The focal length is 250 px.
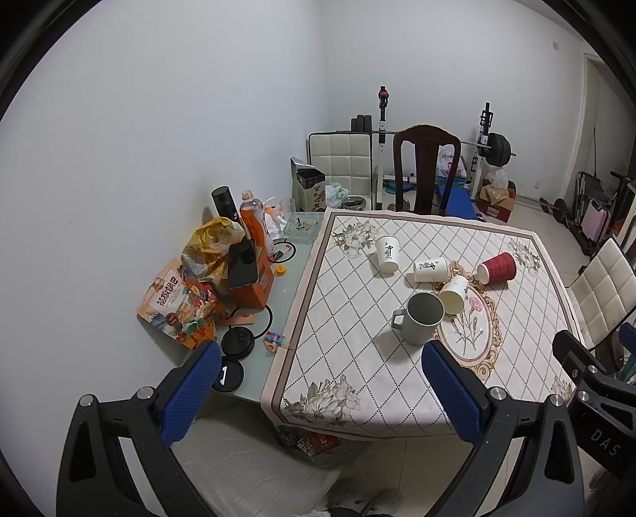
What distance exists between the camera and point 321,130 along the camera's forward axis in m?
1.73

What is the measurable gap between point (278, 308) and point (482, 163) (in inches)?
92.95

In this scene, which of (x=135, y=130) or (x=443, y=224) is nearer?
(x=135, y=130)

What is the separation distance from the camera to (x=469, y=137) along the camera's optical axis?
73.83 inches

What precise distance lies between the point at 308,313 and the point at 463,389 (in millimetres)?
546

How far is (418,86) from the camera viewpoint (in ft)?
5.44

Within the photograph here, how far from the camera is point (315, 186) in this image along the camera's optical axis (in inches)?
48.59

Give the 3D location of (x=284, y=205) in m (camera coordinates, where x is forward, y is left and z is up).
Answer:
(0.876, 0.130, 0.238)

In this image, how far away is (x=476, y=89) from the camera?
4.858 feet

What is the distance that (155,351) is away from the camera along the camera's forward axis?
46.1 centimetres

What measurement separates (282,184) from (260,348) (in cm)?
85.1

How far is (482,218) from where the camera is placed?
1.79 meters

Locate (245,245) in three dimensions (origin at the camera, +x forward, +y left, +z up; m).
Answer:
(0.624, 0.196, 0.062)

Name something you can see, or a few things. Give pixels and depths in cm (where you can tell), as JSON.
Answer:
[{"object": "grey mug", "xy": [420, 320]}, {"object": "red ribbed cup", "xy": [497, 269], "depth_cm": 55.6}]

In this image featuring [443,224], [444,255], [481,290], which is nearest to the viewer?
[481,290]

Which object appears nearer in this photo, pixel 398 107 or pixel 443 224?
pixel 443 224

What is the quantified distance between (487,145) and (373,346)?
222.8 centimetres

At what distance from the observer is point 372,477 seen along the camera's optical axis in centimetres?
78.7
